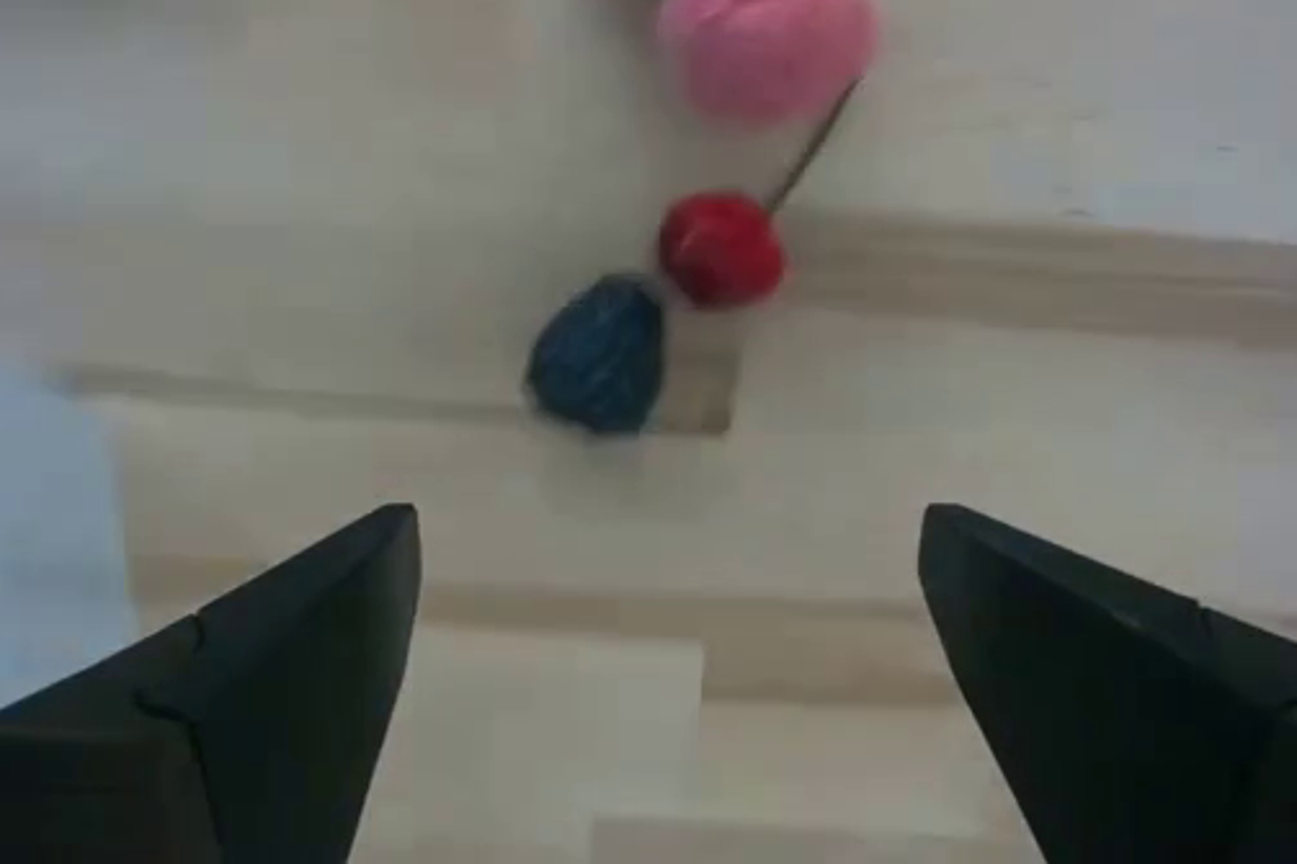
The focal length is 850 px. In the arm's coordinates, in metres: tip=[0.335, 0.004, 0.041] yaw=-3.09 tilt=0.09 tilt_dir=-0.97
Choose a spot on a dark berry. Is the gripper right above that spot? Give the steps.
Dark berry: at (599, 352)
Where the gripper would land: (689, 425)
Offset right in the image ≈ -0.016 m
Offset up in the image ≈ 0.017 m
Image right, in the arm's axes = (cos(yaw), sin(yaw)) = (cos(-3.09), sin(-3.09)) = (-0.999, -0.052)
Image up, in the arm's axes = (-sin(yaw), cos(yaw)) = (0.052, -0.999)
Move = offset right * image right + offset up * image up = -0.016 * (-0.999, -0.052) + 0.017 * (0.052, -0.999) = (0.017, -0.016) m
New position = tip + move = (0.335, 0.004) + (0.017, -0.016) = (0.352, -0.012) m
Length of the move = sqrt(0.017^2 + (-0.016)^2) = 0.023 m
Lined up (within 0.02 m)? 0.023 >= 0.02, so no
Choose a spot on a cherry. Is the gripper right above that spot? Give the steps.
Cherry: at (723, 246)
Where the gripper would land: (689, 425)
Offset right in the image ≈ 0.004 m
Offset up in the image ≈ 0.034 m
Image right, in the arm's axes = (cos(yaw), sin(yaw)) = (cos(-3.09), sin(-3.09)) = (-0.999, -0.052)
Image up, in the arm's axes = (-sin(yaw), cos(yaw)) = (0.052, -0.999)
Move = offset right * image right + offset up * image up = 0.004 * (-0.999, -0.052) + 0.034 * (0.052, -0.999) = (-0.002, -0.034) m
New position = tip + move = (0.335, 0.004) + (-0.002, -0.034) = (0.333, -0.030) m
Length of the move = sqrt((-0.002)^2 + (-0.034)^2) = 0.034 m
Lined up (within 0.02 m)? 0.034 >= 0.02, so no
